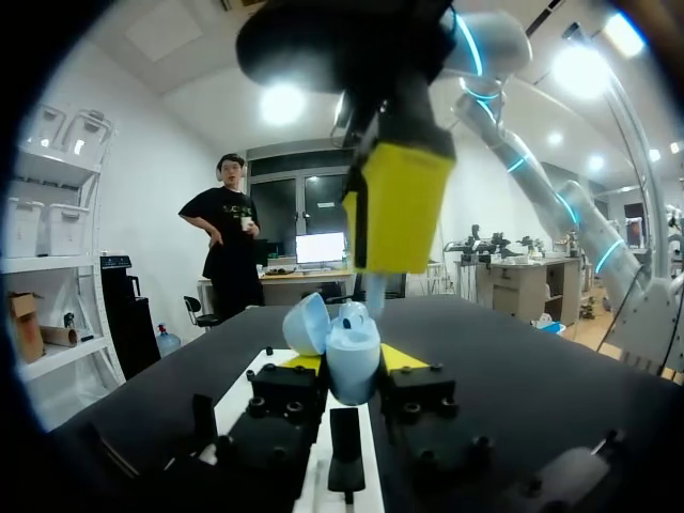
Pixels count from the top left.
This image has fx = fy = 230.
[request] Who's farther from the camera here, the surface at (254,348) or the light blue earbud case at (353,362)? Reply in plain English.
[reply] For the surface at (254,348) versus the light blue earbud case at (353,362), the deeper object is the surface at (254,348).
[request] Who's farther from the camera here, the surface at (329,192) or the surface at (422,252)? Reply in plain English.
[reply] For the surface at (329,192) versus the surface at (422,252), the deeper object is the surface at (329,192).
[request] Who's farther from the camera here, the surface at (508,220) or the surface at (208,111)? Reply in plain English.
[reply] For the surface at (508,220) versus the surface at (208,111), the deeper object is the surface at (508,220).
[request] How far does the surface at (265,135) lie from the point of view of this shot (meters)? Round it. Reply in plain English.
[reply] By my estimate, the surface at (265,135) is 2.4 metres from the camera.
[request] Please determine how far apart the surface at (254,348) and the light blue earbud case at (353,362) are. (Unit: meters) Round it. Reply in plain English.
[reply] As the crow flies, the surface at (254,348) to the light blue earbud case at (353,362) is 0.3 metres.
